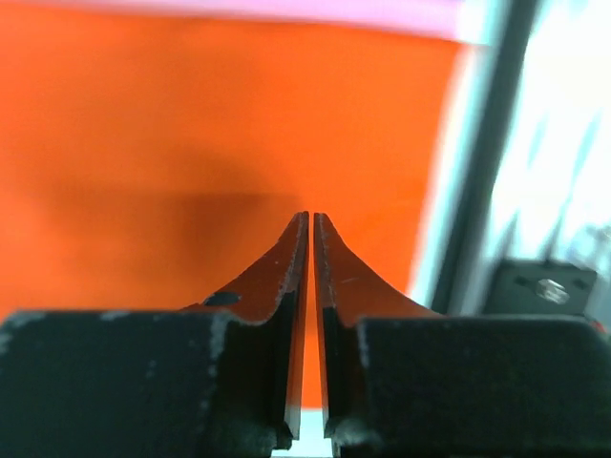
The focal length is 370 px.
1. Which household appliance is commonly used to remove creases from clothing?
An iron
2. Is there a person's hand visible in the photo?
No
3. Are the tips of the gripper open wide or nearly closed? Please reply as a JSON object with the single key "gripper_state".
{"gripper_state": "nearly closed"}
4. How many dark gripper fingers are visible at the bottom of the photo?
Two
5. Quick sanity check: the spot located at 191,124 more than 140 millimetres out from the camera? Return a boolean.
True
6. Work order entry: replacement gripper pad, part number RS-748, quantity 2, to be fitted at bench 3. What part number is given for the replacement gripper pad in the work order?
RS-748
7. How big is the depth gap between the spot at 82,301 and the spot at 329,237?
89 millimetres.
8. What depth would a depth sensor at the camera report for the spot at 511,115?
218 millimetres.
